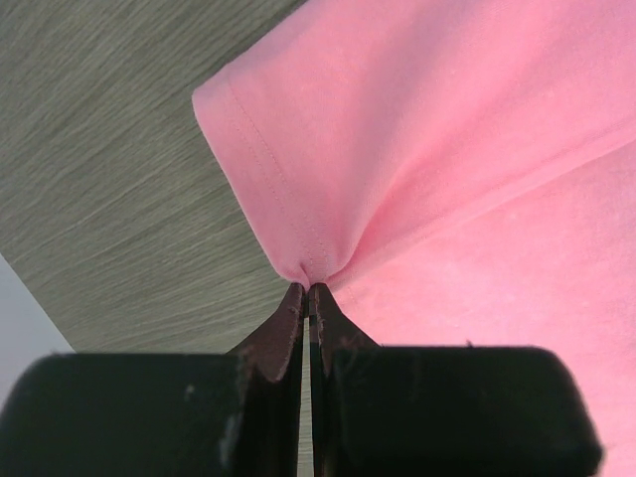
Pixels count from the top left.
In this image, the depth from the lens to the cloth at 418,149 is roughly 168 mm.
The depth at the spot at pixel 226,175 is 202 mm.
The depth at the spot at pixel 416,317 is 207 mm.
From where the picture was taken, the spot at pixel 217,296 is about 248 mm away.
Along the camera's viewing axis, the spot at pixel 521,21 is 140 mm out.
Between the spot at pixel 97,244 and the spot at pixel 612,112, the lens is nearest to the spot at pixel 612,112.
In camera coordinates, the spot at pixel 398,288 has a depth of 203 mm.
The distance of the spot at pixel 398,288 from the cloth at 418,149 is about 73 mm.
